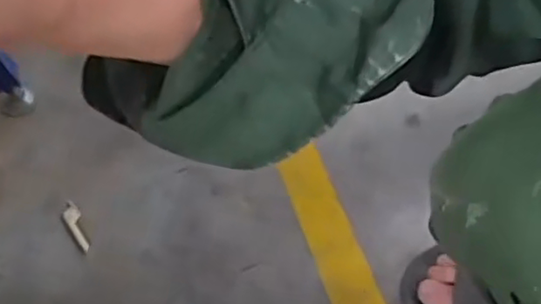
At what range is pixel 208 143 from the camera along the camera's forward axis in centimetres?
28.4

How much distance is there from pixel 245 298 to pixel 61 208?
281mm

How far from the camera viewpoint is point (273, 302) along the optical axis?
73.6cm

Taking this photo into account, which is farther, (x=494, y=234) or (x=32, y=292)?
(x=32, y=292)

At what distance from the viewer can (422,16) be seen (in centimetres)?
25.6

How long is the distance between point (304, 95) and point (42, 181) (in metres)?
0.67

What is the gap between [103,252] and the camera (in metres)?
0.80

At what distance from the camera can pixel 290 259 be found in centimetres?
75.9

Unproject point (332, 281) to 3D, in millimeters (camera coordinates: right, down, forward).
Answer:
(72, 150, 745)

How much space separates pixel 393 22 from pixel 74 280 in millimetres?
638

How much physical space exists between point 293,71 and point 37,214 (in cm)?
66.9

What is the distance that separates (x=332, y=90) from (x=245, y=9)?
0.05 m

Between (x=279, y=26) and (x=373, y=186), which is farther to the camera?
(x=373, y=186)

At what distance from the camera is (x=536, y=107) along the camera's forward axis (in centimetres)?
31.1

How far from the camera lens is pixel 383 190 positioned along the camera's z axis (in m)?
0.78

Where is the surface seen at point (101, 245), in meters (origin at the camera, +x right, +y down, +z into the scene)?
(-0.208, 0.116, 0.804)

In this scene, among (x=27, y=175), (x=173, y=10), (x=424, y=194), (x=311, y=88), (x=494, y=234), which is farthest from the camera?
(x=27, y=175)

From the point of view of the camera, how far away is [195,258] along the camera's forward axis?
2.527ft

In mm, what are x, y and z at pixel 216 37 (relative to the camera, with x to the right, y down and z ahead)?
(-20, -43, 243)

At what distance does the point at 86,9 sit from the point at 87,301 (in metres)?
0.62

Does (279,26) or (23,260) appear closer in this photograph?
(279,26)

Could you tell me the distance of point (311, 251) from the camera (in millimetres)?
761

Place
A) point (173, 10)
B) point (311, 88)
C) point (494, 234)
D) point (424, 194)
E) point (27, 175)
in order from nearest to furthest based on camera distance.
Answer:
point (173, 10) → point (311, 88) → point (494, 234) → point (424, 194) → point (27, 175)
